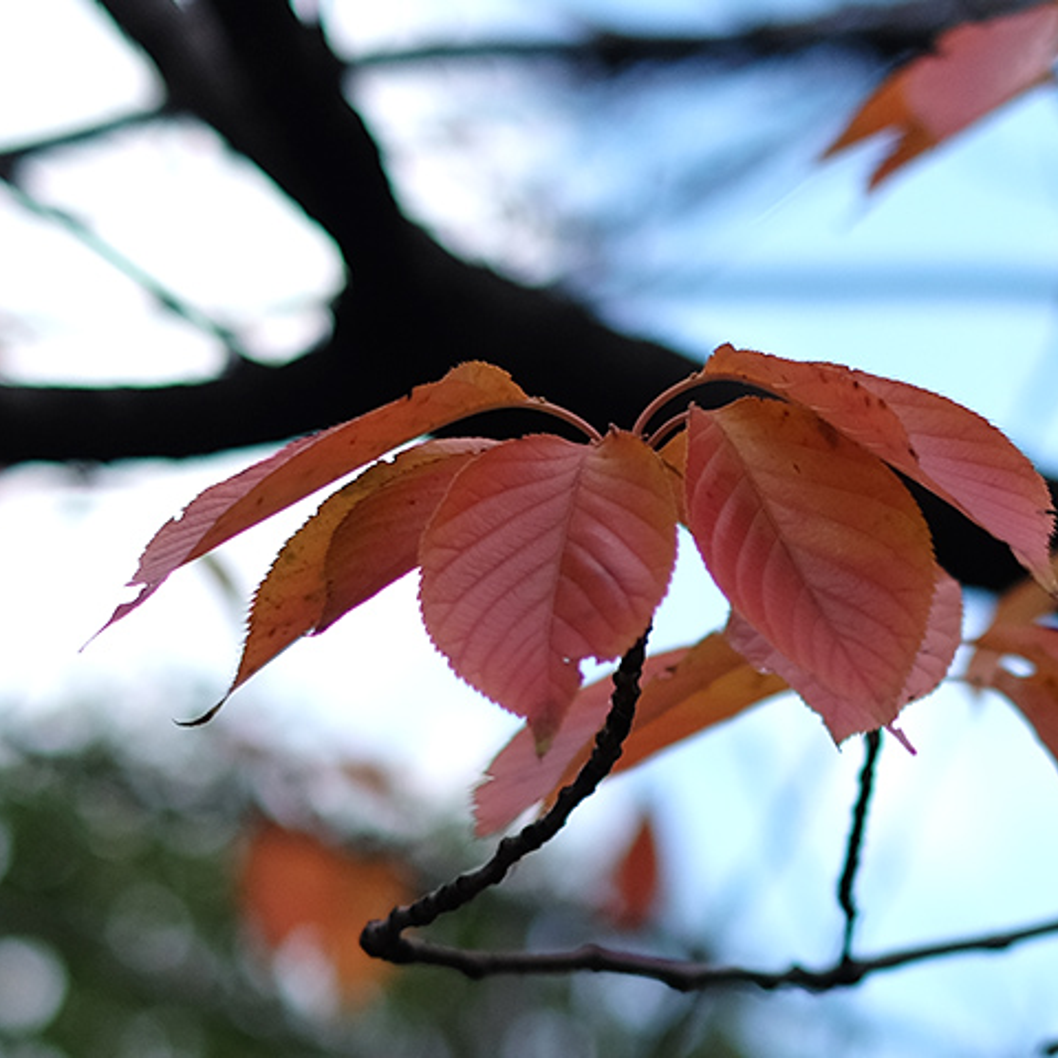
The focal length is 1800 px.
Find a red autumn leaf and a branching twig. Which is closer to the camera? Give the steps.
Red autumn leaf: pixel (311, 468), depth ~ 33.4 cm
Branching twig: pixel (739, 975), depth ~ 46.6 cm
Compare the depths: 33.4 < 46.6
Answer: red autumn leaf
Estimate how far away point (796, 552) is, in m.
0.339
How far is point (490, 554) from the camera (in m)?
0.328
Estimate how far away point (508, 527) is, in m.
0.331
